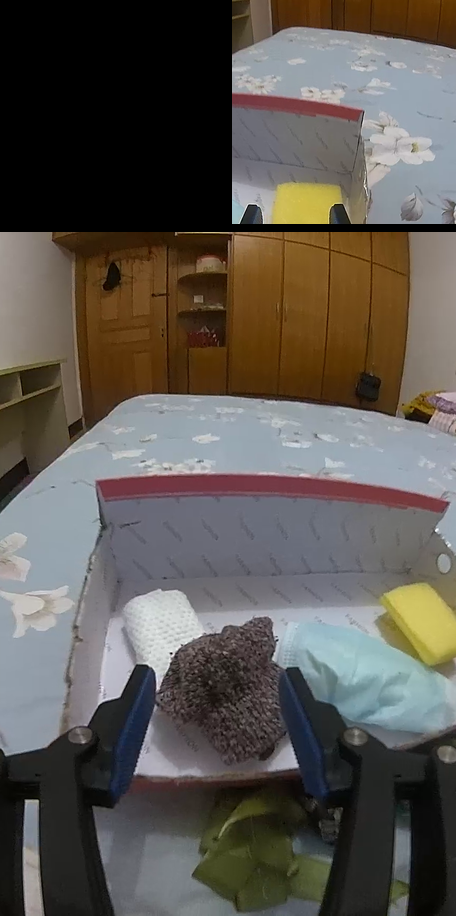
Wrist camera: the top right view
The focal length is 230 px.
measured depth of the yellow sponge located at column 305, row 218 (cm):
16.7
the spot at pixel column 370, row 30 depth (cm):
268.1
camera-nearest of the spot at pixel column 235, row 11 and the spot at pixel column 387, row 203:
spot at pixel column 387, row 203
camera range to the spot at pixel column 319, row 150 (cm):
23.5
